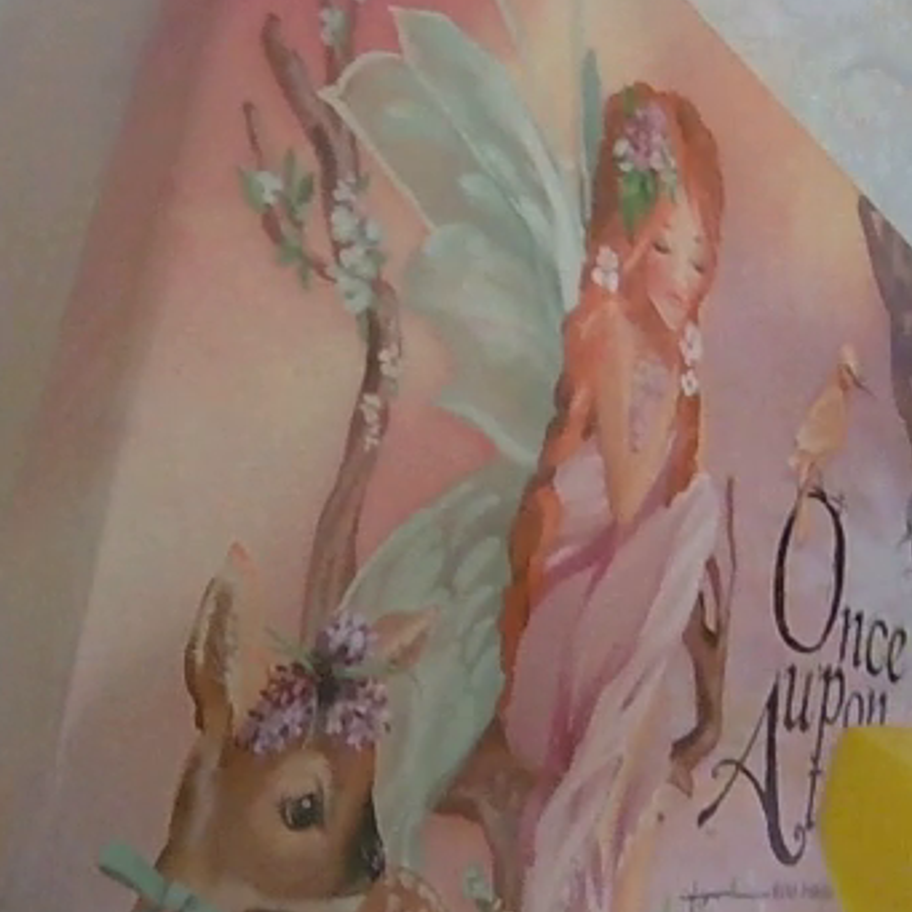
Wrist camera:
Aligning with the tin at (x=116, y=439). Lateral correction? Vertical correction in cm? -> Go 1.9 centimetres to the left and 3.1 centimetres up.
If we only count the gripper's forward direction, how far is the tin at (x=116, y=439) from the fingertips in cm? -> About 0.7 centimetres.
